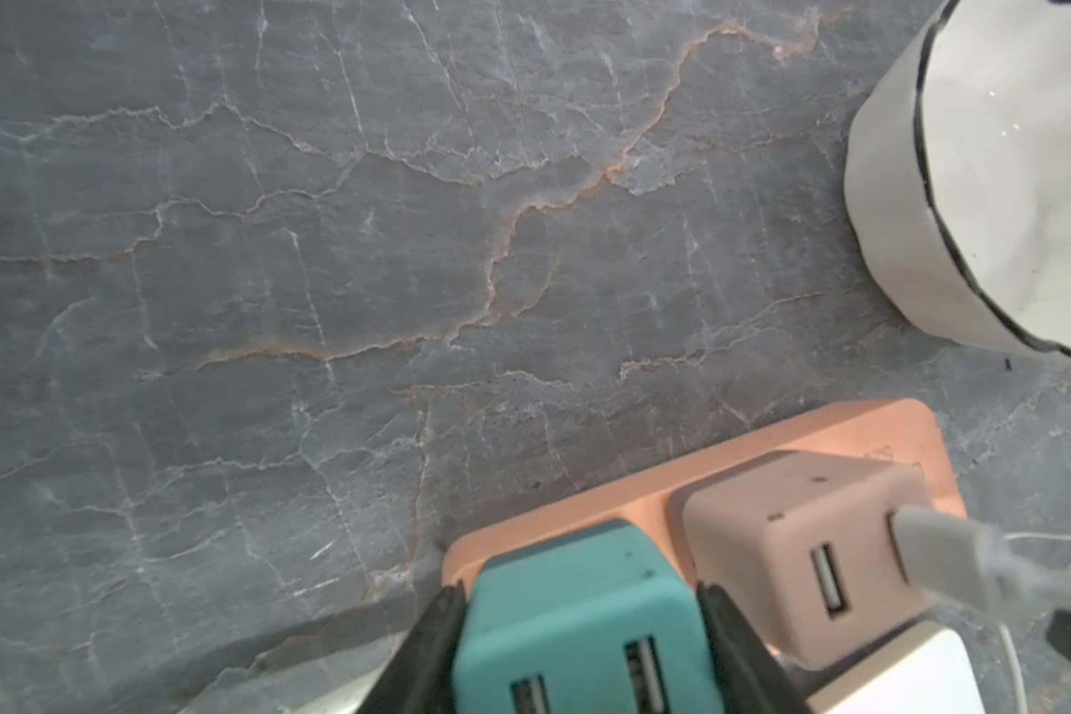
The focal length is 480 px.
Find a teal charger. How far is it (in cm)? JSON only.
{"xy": [638, 687], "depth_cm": 6.7}
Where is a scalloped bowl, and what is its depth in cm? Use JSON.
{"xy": [1015, 180], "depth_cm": 22.1}
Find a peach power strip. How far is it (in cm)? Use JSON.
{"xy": [886, 430], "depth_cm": 15.0}
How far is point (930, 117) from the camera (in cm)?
20.8
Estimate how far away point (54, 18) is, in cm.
13.0
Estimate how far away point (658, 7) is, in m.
0.19
